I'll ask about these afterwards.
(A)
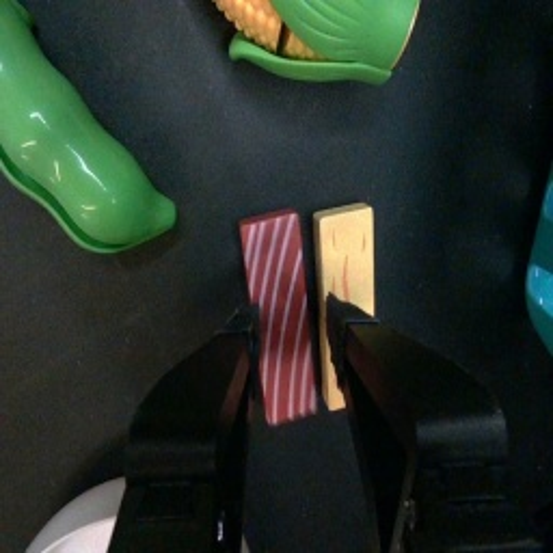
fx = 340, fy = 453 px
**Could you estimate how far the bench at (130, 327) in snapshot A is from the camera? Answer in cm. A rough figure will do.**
14 cm

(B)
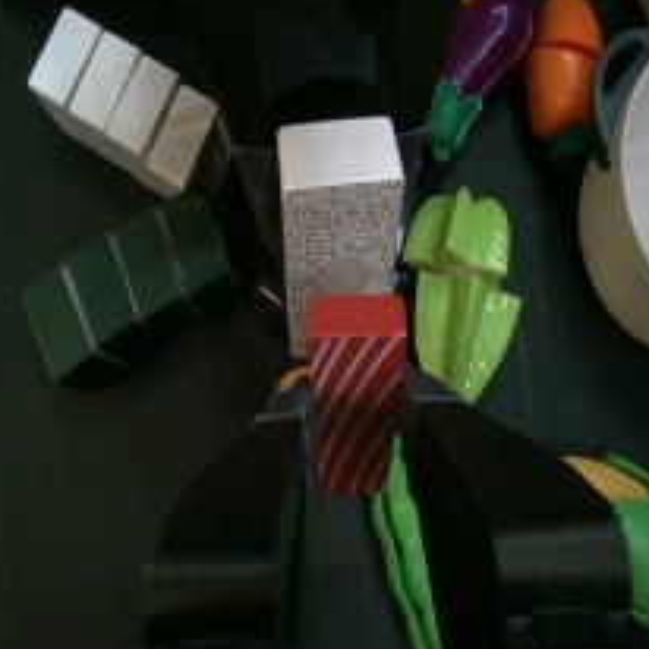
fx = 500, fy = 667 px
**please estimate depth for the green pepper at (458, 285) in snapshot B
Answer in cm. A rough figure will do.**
23 cm

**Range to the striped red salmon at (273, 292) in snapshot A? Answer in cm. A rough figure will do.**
14 cm

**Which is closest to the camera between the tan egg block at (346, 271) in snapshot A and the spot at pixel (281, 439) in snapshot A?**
The tan egg block at (346, 271) in snapshot A

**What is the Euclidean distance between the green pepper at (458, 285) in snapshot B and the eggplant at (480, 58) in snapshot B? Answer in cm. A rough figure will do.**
9 cm

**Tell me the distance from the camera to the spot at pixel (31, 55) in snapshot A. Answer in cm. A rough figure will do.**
10 cm

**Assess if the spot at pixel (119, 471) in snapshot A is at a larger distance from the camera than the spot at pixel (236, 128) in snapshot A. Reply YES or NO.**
YES

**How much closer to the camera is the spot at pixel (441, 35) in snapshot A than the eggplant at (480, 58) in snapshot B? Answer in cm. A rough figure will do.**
10 cm

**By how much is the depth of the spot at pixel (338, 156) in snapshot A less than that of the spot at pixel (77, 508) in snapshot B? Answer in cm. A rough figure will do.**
9 cm

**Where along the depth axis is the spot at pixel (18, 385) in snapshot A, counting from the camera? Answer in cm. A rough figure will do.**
14 cm

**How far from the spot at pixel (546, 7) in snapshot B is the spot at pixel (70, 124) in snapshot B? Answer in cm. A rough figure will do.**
25 cm

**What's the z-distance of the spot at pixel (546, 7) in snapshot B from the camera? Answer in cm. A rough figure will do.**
25 cm

